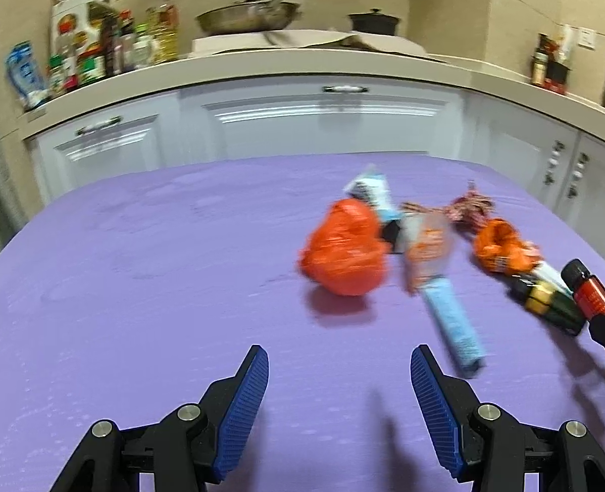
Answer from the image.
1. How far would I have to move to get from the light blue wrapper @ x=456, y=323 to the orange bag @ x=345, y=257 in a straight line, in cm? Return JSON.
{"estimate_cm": 8.0}
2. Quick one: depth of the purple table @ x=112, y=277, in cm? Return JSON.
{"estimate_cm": 23.8}
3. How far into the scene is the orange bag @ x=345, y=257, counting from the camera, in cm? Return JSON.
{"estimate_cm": 17.4}
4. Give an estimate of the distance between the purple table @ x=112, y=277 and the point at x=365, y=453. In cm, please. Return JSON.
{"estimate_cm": 24.0}
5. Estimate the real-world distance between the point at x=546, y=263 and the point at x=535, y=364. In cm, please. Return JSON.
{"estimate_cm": 11.4}
